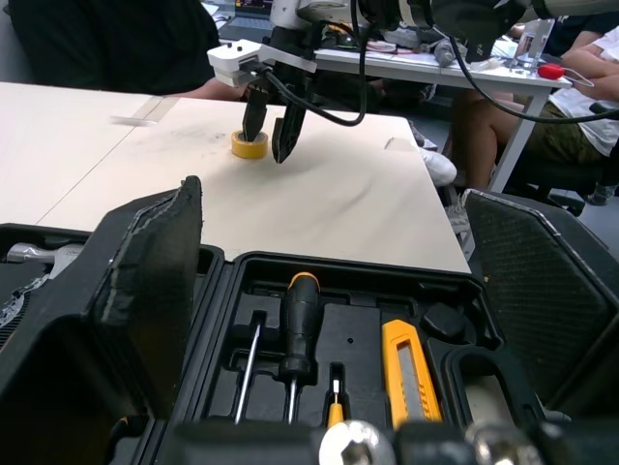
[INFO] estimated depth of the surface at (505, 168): 118.4 cm
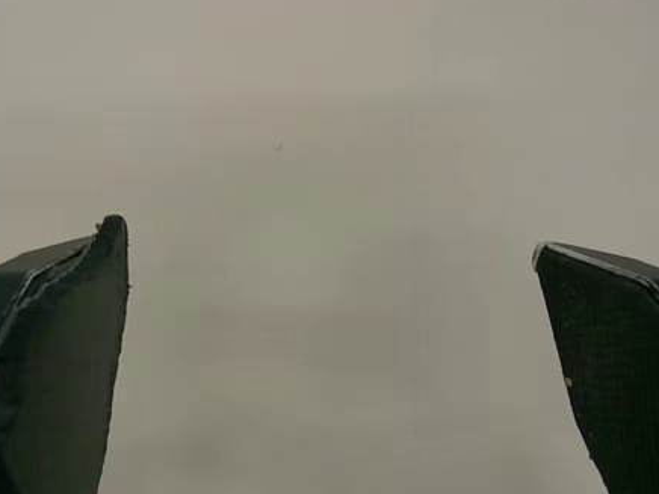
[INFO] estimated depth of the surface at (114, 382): 8.8 cm
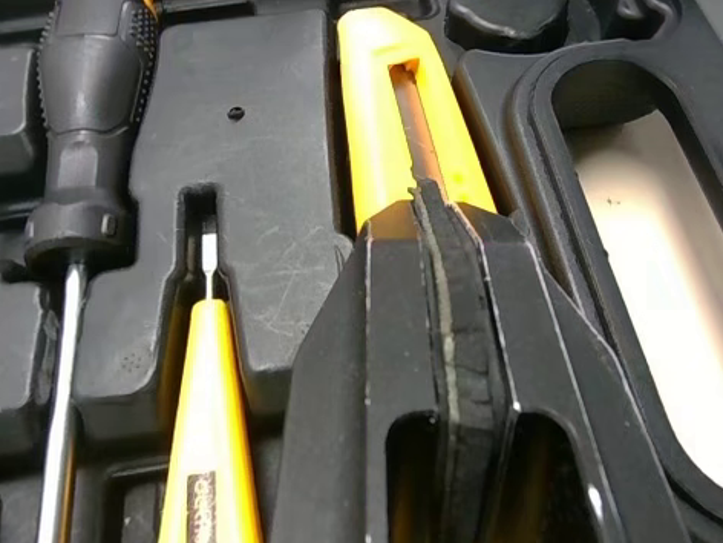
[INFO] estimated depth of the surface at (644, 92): 13.0 cm
